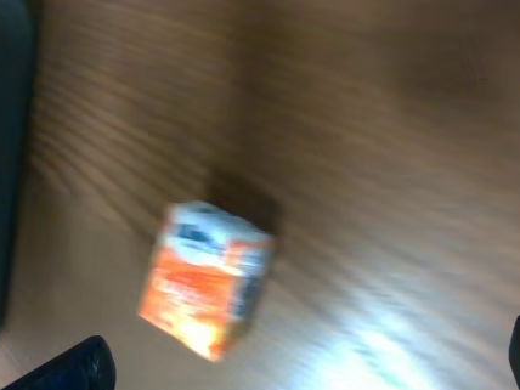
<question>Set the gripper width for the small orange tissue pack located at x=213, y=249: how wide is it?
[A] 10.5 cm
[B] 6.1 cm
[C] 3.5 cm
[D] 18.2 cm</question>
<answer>B</answer>
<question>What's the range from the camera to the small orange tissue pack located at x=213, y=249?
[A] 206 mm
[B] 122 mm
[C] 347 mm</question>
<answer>A</answer>
